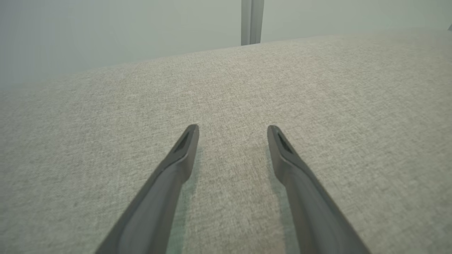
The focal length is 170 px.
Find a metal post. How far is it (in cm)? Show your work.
Pixel: (251, 21)
Edges: (241, 22), (262, 22)
Apparent size = 262 − 241 = 21 px
Actual size ≈ 7.0 cm
Distance = focal length × actual size ÷ apparent size = 170 × 7.0 ÷ 21 = 56.7 cm
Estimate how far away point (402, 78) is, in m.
0.167
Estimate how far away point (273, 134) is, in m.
0.093
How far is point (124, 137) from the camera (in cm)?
12.4
